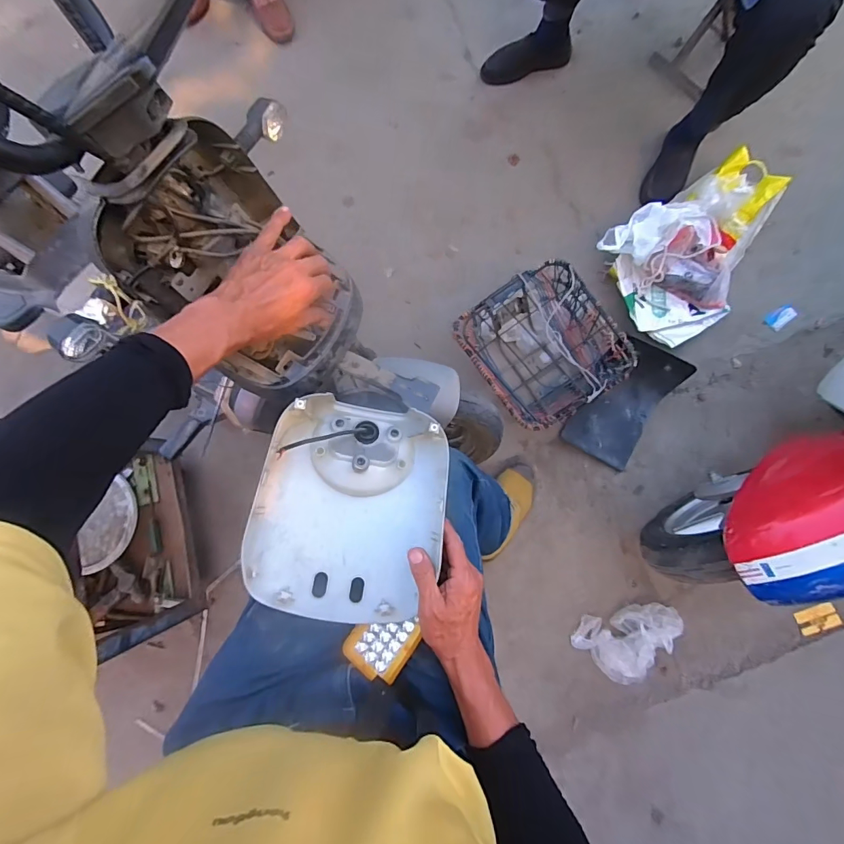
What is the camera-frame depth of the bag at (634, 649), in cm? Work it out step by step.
Opposite edges: (571, 634), (682, 633)
True span parallel to the image plane: about 25.3 cm
Span in the image = sqrt((682 - 571)^2 + (634 - 633)^2) = 111 px
Focal length: about 430 px
Distance from the camera = focal length * true span / span in the image = 430 * 25.3 / 111 = 98.0 cm
